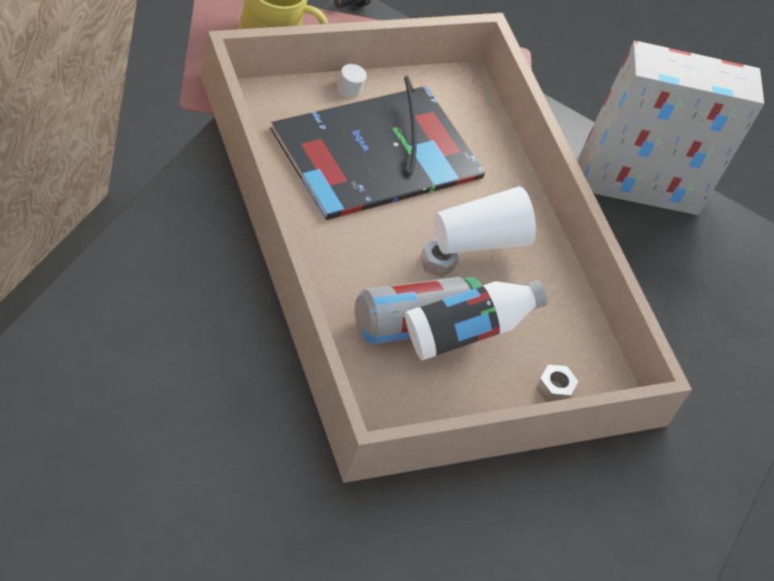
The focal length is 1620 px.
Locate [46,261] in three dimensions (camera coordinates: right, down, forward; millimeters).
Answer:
(-563, -49, 2677)

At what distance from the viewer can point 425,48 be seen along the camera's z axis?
2.109 m

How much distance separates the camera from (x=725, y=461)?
1853 millimetres

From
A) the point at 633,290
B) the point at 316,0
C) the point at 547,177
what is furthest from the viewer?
the point at 316,0

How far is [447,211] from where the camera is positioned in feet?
6.206

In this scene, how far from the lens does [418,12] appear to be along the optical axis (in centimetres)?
326.9

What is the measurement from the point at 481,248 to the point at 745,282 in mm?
366

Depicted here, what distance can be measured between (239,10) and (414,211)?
0.383 m

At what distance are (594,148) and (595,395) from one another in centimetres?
39.3

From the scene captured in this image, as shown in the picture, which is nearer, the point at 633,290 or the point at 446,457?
the point at 446,457

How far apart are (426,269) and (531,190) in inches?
8.28

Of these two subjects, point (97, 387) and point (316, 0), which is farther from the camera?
point (316, 0)

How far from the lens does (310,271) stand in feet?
6.153

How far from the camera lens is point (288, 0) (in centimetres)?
207.8

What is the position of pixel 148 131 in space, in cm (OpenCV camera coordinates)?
(-42.7, -28.4, 290.4)

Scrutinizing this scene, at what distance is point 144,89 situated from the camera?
9.729 feet

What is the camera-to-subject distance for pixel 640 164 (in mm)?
2020
